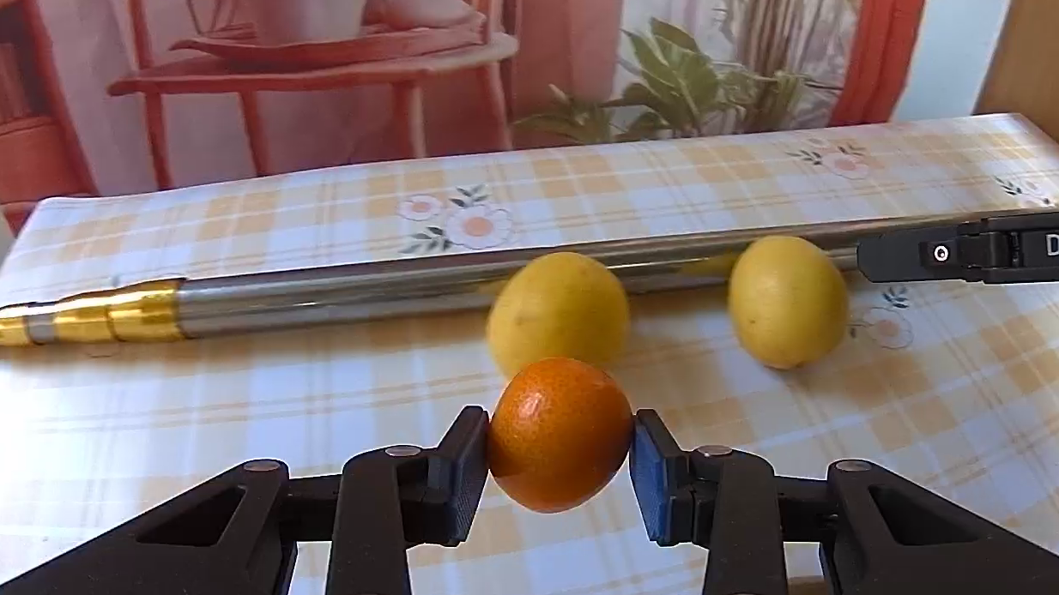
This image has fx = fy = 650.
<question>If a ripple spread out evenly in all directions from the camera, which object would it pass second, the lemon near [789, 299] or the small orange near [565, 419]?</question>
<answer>the lemon</answer>
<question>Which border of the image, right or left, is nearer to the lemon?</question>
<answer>right</answer>
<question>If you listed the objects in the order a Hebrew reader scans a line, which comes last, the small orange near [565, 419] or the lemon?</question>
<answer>the small orange</answer>
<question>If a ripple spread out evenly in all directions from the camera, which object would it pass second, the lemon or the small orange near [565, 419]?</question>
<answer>the lemon</answer>
